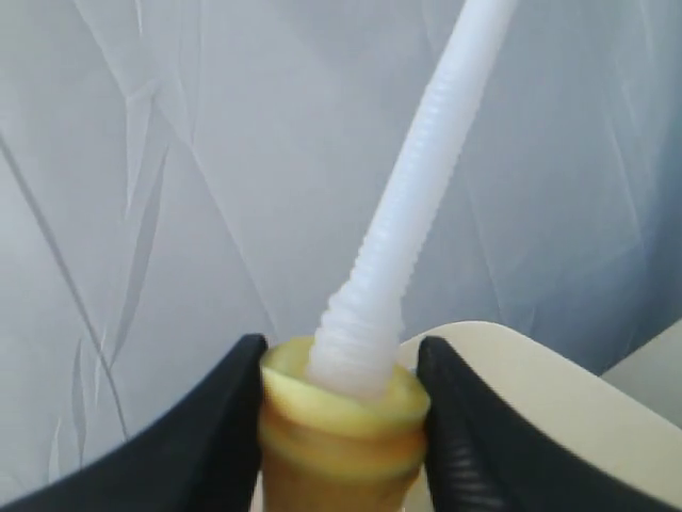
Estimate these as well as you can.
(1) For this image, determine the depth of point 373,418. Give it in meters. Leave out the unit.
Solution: 0.092
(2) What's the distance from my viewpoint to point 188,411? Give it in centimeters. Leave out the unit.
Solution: 8.3
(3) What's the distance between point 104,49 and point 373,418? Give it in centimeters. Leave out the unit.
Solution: 38.4
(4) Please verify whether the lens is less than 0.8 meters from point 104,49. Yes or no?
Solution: Yes
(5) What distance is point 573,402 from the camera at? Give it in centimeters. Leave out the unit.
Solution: 37.3
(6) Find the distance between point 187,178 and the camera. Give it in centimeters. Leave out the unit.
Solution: 43.6
